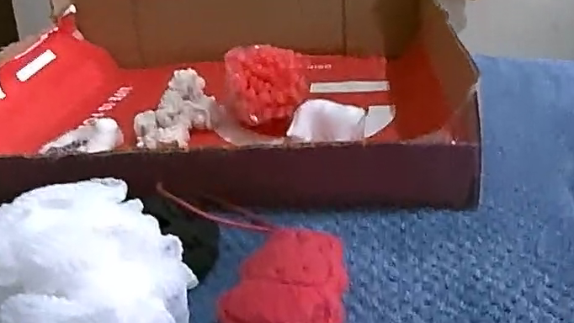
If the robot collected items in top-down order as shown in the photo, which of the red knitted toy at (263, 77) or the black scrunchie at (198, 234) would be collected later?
The black scrunchie
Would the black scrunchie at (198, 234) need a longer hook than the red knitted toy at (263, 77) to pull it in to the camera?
No
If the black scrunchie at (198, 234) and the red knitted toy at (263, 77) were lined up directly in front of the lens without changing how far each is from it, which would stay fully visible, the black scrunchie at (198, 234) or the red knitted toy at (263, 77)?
The black scrunchie
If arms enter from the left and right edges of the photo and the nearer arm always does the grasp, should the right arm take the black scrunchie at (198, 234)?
No
